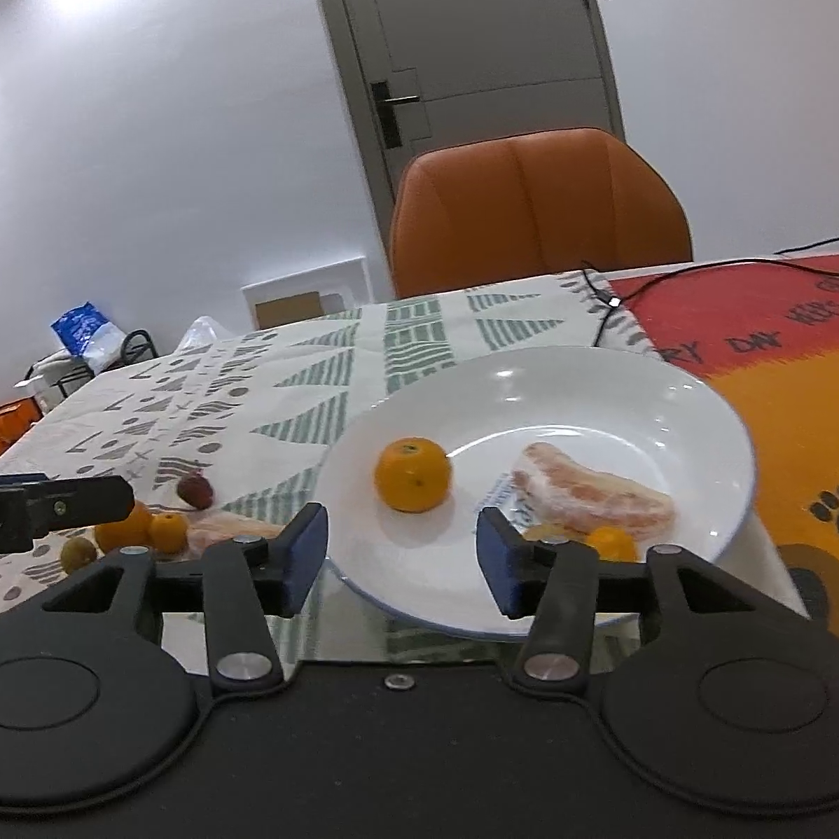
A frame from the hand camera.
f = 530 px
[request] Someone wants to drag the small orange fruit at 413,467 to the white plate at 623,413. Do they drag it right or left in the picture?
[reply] right
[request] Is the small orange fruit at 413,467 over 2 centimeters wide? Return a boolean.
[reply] true
